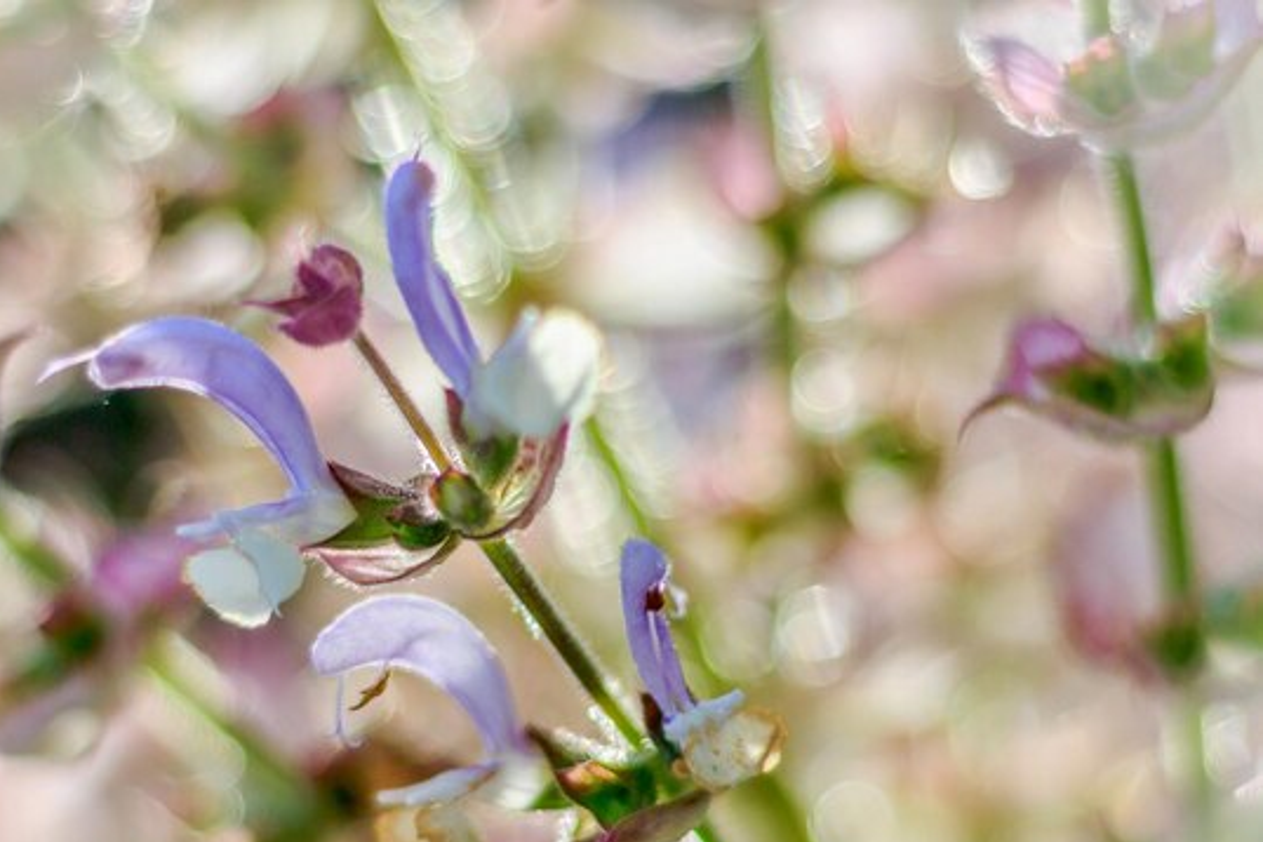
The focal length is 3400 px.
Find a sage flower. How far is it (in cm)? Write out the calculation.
Location: (281, 429)
Edge pixels: (168, 318), (295, 591)
Size in pixels = √((295 - 168)² + (591 - 318)²) = 301 px
Physical size ≈ 1.9 cm
Distance from the camera = focal length · physical size / size in pixels = 3400 · 1.9 / 301 = 21.5 cm
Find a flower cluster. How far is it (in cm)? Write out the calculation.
Location: (422, 535)
Edge pixels: (266, 302), (669, 838)
Size in pixels = √((669 - 266)² + (838 - 302)²) = 671 px
Physical size ≈ 4.2 cm
Distance from the camera = focal length · physical size / size in pixels = 3400 · 4.2 / 671 = 21.3 cm
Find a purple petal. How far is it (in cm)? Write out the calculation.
Location: (219, 384)
Edge pixels: (123, 332), (339, 492)
Size in pixels = √((339 - 123)² + (492 - 332)²) = 269 px
Physical size ≈ 1.7 cm
Distance from the camera = focal length · physical size / size in pixels = 3400 · 1.7 / 269 = 21.5 cm
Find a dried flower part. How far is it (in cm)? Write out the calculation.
Location: (1108, 382)
Edge pixels: (1000, 379), (1212, 384)
Size in pixels = √((1212 - 1000)² + (384 - 379)²) = 212 px
Physical size ≈ 1.5 cm
Distance from the camera = focal length · physical size / size in pixels = 3400 · 1.5 / 212 = 24.1 cm
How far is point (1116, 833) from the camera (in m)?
0.27
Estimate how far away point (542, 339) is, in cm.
21.0
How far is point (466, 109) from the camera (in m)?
0.33
